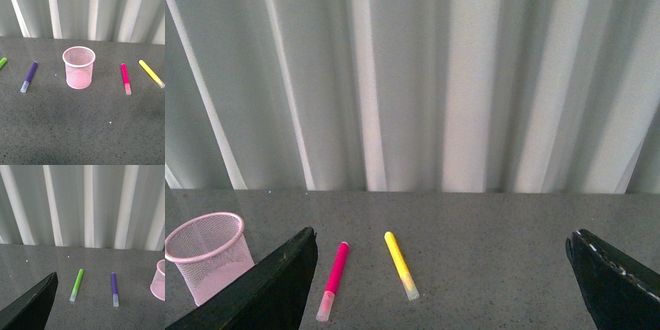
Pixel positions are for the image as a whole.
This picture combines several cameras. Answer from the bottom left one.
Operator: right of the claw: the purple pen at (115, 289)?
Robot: yep
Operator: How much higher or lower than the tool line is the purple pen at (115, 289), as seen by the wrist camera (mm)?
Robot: 260 mm down in the wrist view.
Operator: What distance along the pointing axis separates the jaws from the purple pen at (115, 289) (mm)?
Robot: 239 mm.
